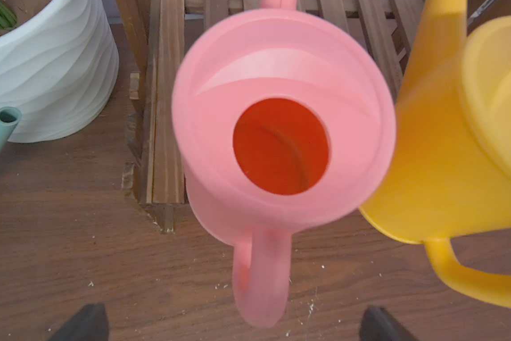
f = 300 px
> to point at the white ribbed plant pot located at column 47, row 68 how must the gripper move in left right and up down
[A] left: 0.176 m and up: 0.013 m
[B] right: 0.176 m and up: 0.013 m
[A] left: 0.176 m and up: 0.013 m
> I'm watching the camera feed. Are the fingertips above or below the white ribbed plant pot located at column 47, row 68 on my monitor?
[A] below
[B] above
[A] below
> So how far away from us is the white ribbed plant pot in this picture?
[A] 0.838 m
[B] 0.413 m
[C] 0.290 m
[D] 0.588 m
[C] 0.290 m
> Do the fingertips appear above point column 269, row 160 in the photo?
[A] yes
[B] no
[B] no
